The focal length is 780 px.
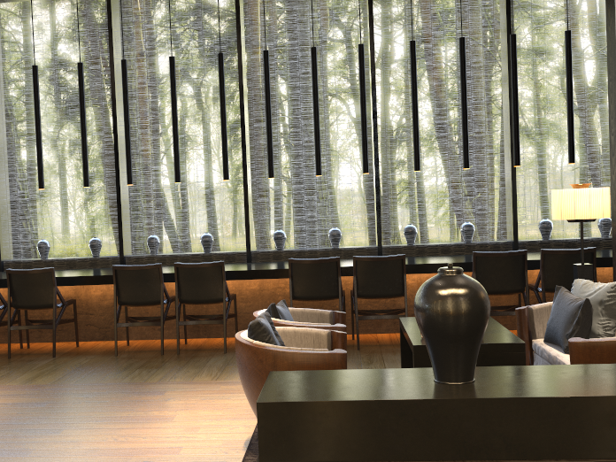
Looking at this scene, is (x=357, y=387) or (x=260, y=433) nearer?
(x=260, y=433)

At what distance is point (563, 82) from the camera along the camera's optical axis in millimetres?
21561

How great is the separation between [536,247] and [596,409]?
6132 millimetres

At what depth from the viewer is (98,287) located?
7.87 m

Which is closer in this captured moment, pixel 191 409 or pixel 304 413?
pixel 304 413

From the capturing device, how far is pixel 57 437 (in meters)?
4.46

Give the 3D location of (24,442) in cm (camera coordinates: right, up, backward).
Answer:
(-163, -121, -439)

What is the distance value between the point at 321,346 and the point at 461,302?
1.51 meters

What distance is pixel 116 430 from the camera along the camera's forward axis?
4.58 meters

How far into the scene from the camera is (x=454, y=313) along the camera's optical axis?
10.4ft

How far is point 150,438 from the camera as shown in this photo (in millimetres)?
4394

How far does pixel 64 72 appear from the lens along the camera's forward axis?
9.09m

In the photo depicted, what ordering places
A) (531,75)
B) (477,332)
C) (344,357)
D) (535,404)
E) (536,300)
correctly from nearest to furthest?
(535,404)
(477,332)
(344,357)
(536,300)
(531,75)

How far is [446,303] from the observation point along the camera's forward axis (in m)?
3.17

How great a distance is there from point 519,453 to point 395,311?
422 cm

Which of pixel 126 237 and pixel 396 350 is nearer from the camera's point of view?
pixel 396 350

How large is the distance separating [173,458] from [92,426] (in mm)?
894

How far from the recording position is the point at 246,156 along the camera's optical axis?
896 cm

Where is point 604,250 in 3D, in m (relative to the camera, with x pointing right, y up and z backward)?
(3.04, -0.20, -8.27)

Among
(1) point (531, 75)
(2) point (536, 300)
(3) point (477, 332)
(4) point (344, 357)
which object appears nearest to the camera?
(3) point (477, 332)

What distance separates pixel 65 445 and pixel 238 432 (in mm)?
971

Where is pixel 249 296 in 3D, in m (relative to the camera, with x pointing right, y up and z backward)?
(-0.59, -0.66, -7.80)

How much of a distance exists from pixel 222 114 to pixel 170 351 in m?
2.39
